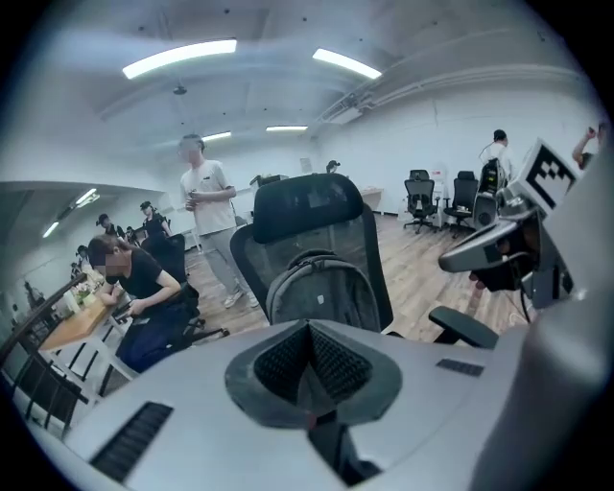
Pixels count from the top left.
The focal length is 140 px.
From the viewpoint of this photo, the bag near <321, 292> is 0.38 metres away.
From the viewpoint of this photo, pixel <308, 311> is 0.36 metres away.
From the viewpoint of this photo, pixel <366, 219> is 0.55 metres away.
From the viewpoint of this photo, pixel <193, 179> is 1.06 metres away.
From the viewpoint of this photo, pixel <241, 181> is 4.50 metres away.
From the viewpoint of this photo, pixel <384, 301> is 0.54 metres away.
